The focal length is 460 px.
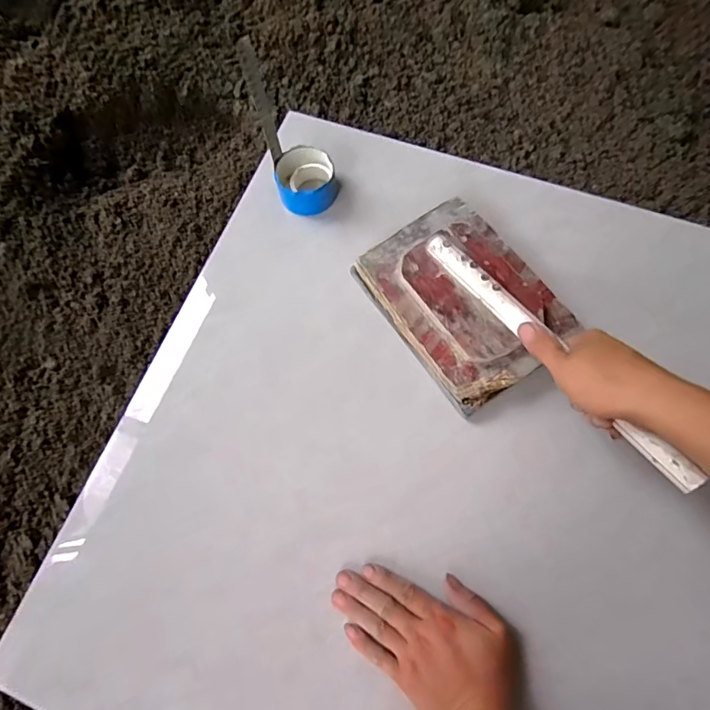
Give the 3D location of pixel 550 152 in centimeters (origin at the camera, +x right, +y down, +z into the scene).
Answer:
(26.0, -26.9, 61.4)

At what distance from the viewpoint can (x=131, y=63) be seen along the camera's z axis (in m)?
0.64

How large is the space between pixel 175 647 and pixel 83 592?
0.365ft

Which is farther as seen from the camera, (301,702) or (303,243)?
(303,243)

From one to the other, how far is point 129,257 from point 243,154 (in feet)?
0.68

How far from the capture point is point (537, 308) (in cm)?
48.3

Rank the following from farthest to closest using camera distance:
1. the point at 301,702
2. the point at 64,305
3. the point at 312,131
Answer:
the point at 312,131
the point at 64,305
the point at 301,702

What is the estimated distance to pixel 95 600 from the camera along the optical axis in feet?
1.54

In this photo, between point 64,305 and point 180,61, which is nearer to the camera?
point 64,305

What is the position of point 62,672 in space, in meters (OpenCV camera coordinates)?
(-0.282, 0.306, 0.447)

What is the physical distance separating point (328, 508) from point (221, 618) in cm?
15.1

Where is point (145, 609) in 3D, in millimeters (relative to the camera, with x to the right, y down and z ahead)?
(-211, 257, 467)

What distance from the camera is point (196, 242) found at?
0.60m

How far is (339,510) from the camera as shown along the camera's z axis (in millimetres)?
515

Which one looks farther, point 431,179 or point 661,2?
point 661,2

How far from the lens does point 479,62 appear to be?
655 mm

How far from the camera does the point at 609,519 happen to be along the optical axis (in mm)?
484

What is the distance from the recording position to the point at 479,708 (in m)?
0.38

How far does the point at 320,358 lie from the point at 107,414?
0.25 meters

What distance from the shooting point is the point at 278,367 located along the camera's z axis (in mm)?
564

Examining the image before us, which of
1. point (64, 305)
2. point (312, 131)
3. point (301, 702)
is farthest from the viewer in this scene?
point (312, 131)

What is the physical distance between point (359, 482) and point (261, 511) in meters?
0.11

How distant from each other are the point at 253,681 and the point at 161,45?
2.619 feet
